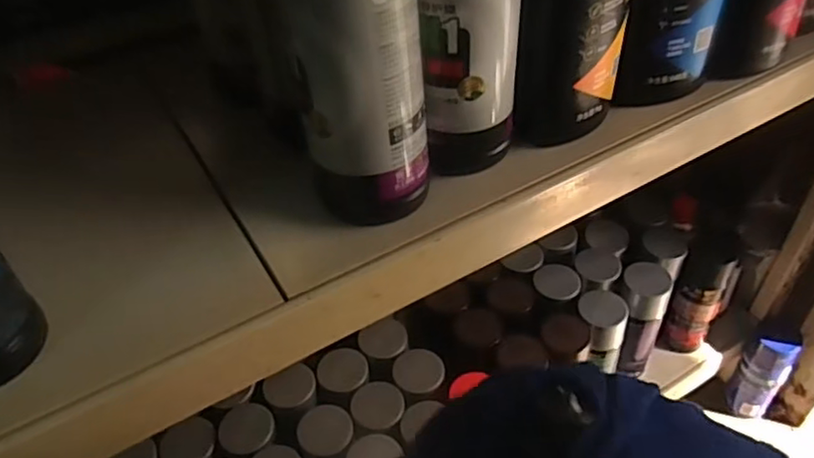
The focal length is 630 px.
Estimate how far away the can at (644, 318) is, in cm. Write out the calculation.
Edge pixels: (650, 262), (633, 375)
Actual size ≈ 16.0 cm
Size in the image = √((650 - 633)² + (375 - 262)²) = 114 px
Distance = focal length × actual size / size in the image = 630 × 16.0 / 114 = 88.4 cm
